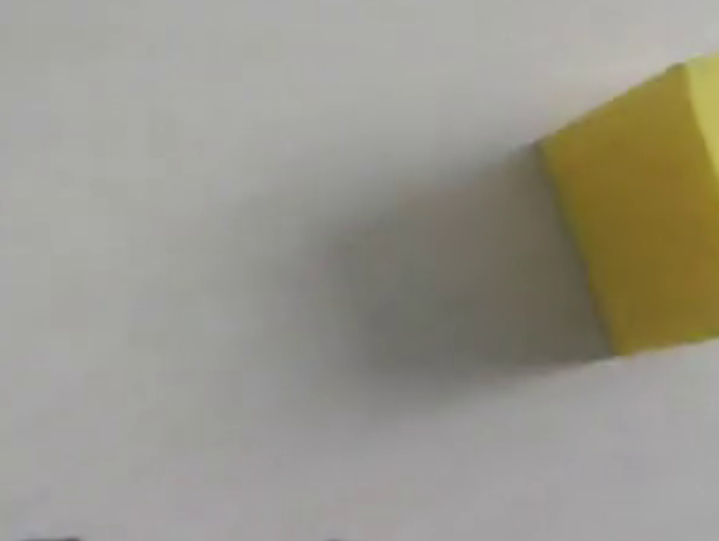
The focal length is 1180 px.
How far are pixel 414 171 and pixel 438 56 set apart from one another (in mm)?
32

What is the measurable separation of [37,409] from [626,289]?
0.476 ft

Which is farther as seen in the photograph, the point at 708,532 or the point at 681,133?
the point at 708,532

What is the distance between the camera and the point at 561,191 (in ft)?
1.031

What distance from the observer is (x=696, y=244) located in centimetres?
27.3

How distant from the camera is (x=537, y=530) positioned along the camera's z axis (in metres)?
0.298

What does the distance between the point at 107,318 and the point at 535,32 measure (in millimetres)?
137

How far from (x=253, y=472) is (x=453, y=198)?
3.42 inches

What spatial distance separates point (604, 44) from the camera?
1.079ft

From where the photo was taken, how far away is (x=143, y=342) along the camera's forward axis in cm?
27.4

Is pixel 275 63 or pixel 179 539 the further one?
pixel 275 63

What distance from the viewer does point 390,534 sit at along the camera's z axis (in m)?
0.286

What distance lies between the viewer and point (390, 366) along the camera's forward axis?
293 millimetres

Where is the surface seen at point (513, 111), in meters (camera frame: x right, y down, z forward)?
(0.039, -0.041, 0.317)

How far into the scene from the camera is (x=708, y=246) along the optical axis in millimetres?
270

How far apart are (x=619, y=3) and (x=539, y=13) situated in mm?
23

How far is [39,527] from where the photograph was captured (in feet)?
0.849

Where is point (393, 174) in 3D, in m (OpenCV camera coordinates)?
(0.008, -0.024, 0.303)

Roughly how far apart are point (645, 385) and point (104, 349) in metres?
0.139

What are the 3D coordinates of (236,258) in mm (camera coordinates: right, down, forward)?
(-30, -3, 285)

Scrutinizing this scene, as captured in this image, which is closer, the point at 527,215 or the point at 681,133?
the point at 681,133
